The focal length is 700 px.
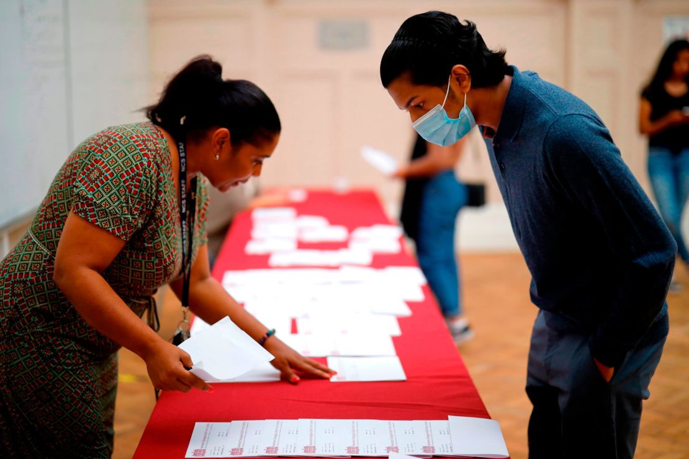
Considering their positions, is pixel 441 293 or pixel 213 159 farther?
pixel 441 293

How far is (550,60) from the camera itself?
7059mm

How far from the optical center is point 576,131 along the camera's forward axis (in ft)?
4.25

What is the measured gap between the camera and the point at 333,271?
9.61 ft

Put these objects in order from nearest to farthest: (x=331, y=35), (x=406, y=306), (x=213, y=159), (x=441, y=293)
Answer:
(x=213, y=159), (x=406, y=306), (x=441, y=293), (x=331, y=35)

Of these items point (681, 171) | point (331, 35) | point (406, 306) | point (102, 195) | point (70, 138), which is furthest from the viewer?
point (331, 35)

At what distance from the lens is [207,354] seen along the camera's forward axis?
1480mm

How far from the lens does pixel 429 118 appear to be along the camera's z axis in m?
1.56

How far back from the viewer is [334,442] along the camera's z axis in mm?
1428

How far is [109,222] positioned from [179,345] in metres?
0.33

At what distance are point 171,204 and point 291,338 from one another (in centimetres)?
68

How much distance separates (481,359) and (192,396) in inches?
98.2

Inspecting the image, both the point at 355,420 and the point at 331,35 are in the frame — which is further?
the point at 331,35

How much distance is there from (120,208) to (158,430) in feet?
1.59

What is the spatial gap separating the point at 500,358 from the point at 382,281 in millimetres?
1474

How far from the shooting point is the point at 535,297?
5.44 feet

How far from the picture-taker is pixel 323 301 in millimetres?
2459

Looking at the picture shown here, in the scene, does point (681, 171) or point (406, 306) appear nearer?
point (406, 306)

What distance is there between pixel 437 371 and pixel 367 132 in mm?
5468

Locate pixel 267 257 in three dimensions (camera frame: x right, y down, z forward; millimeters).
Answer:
(-354, 129, 3188)

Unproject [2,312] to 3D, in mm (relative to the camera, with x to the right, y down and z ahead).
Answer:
(-739, 179, 1503)

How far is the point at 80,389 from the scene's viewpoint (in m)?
1.56

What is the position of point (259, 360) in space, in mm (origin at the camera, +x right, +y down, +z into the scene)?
(-182, 278, 1482)
